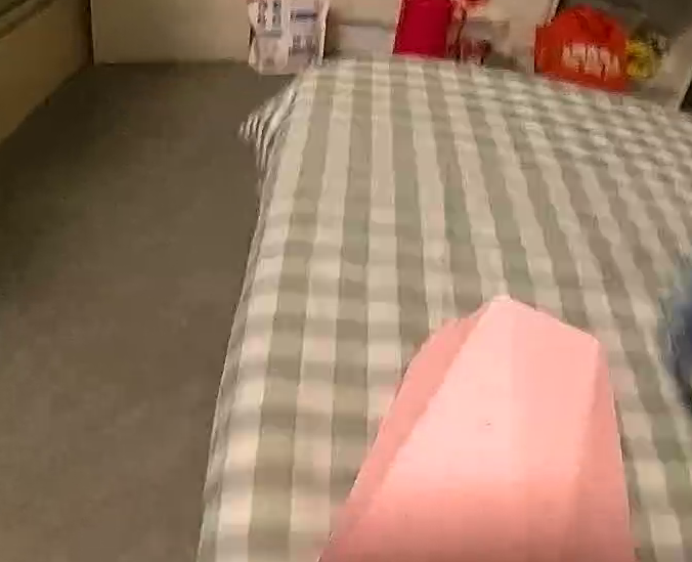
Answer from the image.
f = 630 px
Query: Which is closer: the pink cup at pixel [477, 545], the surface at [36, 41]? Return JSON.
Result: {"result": "pink cup at pixel [477, 545]"}
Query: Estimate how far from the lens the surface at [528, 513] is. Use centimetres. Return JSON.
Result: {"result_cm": 9.1}
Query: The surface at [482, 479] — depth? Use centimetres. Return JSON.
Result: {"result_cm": 9.8}
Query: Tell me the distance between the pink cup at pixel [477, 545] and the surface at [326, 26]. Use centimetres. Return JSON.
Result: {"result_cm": 180.1}
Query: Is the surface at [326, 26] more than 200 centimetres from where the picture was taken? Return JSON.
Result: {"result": false}
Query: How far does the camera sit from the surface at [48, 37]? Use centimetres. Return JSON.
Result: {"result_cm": 146.0}
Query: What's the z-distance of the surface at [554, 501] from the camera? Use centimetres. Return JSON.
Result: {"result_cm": 9.5}
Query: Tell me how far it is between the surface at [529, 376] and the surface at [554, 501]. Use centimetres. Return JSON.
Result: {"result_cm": 3.5}
